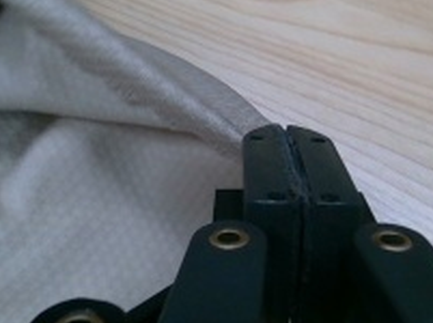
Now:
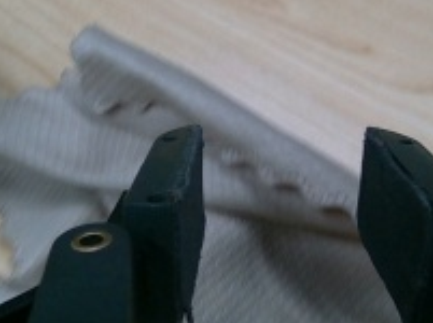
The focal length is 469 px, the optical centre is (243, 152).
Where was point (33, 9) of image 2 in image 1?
out of view
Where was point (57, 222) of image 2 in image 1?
out of view
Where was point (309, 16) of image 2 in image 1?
out of view
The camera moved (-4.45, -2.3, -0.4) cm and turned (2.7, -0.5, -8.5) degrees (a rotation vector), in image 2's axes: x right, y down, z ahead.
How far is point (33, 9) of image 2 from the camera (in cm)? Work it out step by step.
Match in image 1: out of view, so can't triangulate
Depth by eye: about 22.0 cm
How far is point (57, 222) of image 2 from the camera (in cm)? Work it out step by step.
Match in image 1: out of view, so can't triangulate
Depth by eye: about 16.1 cm
